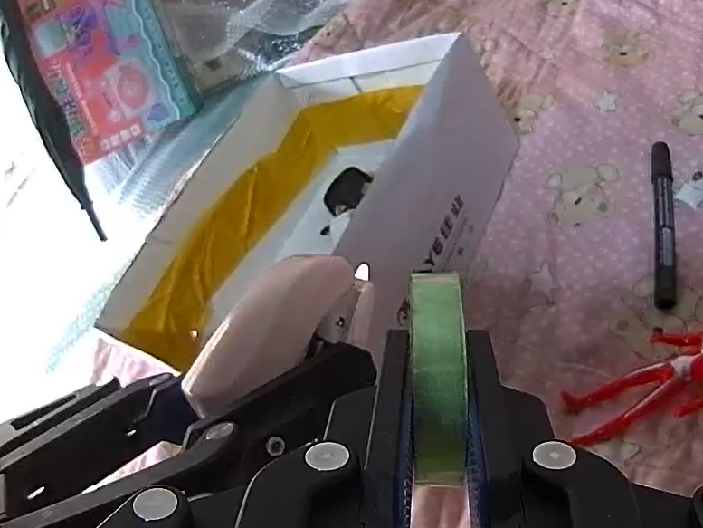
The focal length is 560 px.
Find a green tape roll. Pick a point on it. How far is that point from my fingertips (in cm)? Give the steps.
Where the fingertips would meet: pixel (434, 355), depth ~ 12.9 cm
Green tape roll: pixel (439, 331), depth ~ 10.5 cm
Forward = object depth - fingertip depth = 10.5 - 12.9 = -2.4 cm
Right of the fingertips ~ 0.1 cm
Down from the fingertips ~ -1.2 cm
Straight-line distance = sqrt(forward**2 + right**2 + down**2) = sqrt((-2.4)**2 + 0.1**2 + (-1.2)**2) = 2.7 cm
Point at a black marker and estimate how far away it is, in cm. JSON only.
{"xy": [665, 265], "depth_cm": 32.5}
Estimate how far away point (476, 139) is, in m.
0.423
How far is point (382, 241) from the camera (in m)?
0.333
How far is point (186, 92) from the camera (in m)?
0.974
